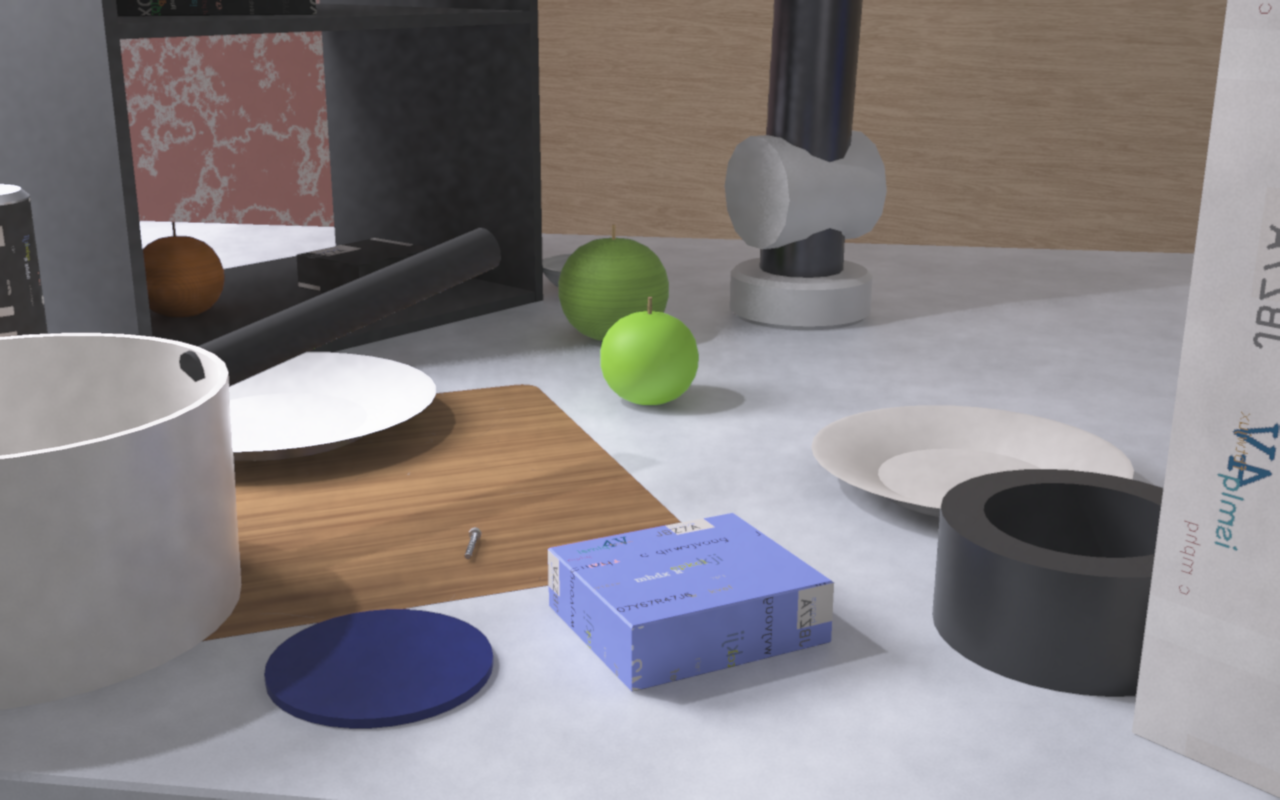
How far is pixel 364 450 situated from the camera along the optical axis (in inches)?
29.40

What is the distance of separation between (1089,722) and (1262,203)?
19.1 centimetres

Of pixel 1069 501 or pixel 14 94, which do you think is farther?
pixel 14 94

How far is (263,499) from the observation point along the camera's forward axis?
678 millimetres

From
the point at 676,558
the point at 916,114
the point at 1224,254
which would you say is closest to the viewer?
the point at 1224,254

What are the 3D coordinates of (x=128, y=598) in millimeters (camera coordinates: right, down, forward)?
(-188, 73, 500)

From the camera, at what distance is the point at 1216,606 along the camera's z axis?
44.1 centimetres

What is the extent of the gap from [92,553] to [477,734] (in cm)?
15.2

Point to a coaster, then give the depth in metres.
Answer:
(378, 668), 0.509 metres

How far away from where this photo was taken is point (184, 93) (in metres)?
3.448

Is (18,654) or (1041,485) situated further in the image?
(1041,485)

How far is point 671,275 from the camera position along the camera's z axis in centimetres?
117.0

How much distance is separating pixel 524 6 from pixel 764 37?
100.19 inches

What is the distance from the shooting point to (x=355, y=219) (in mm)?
1202

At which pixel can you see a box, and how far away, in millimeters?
[688, 599], 513 millimeters

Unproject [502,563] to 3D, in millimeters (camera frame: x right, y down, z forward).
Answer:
(-61, 73, 607)

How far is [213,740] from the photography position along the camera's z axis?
0.469 m

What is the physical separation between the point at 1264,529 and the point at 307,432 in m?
0.510

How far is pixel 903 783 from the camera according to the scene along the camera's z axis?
0.446 metres
